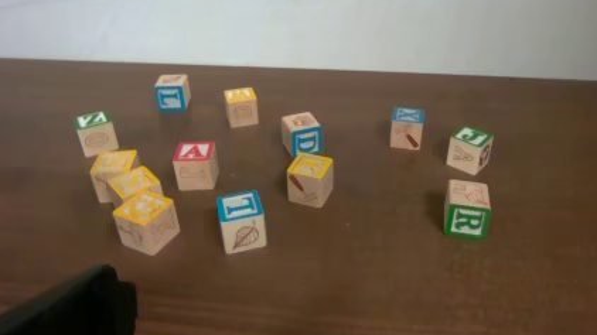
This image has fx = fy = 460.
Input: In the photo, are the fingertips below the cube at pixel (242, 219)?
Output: Yes.
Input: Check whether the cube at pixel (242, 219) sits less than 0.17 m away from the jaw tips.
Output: No.
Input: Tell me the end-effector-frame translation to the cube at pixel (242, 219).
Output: Left: 0.074 m, then down: 0.122 m, then forward: 0.192 m.
